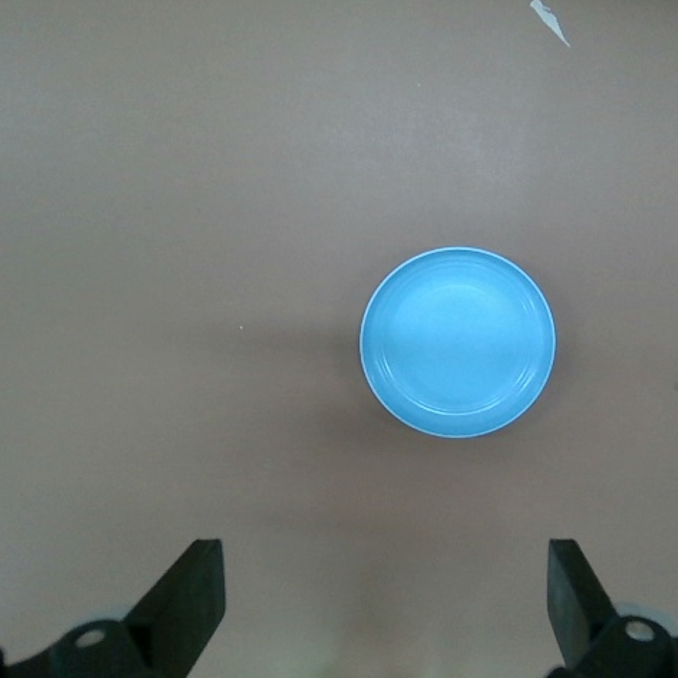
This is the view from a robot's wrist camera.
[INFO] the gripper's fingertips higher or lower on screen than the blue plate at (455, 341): lower
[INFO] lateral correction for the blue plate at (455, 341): right
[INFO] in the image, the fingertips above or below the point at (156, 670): above
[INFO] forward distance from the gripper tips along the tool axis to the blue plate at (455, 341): 16 in
